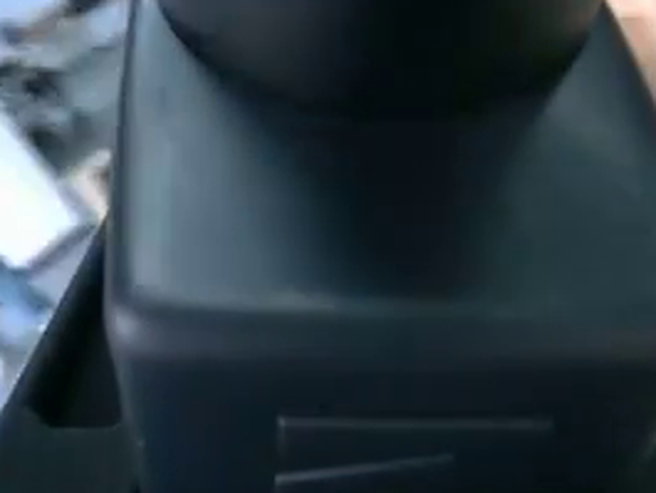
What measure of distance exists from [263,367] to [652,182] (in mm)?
31

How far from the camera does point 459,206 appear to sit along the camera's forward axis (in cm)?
5.6

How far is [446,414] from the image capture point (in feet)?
0.186

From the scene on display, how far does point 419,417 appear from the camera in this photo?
0.057 m

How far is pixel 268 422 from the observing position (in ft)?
0.186

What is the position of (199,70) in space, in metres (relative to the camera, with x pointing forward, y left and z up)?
(0.060, 0.010, 0.013)

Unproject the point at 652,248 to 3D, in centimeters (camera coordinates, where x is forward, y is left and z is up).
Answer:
(5.6, -2.2, 0.0)

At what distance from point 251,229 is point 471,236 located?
0.015 metres

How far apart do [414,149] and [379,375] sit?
0.054 ft

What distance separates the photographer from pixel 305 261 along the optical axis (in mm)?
53

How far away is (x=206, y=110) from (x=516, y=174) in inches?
0.89

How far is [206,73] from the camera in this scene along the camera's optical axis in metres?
0.060

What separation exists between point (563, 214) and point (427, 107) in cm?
1.2

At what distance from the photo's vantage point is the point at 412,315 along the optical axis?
5.2 cm

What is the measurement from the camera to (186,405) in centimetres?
5.5

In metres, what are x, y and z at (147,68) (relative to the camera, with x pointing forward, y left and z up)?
(0.061, 0.014, 0.014)

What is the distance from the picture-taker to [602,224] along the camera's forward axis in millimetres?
57
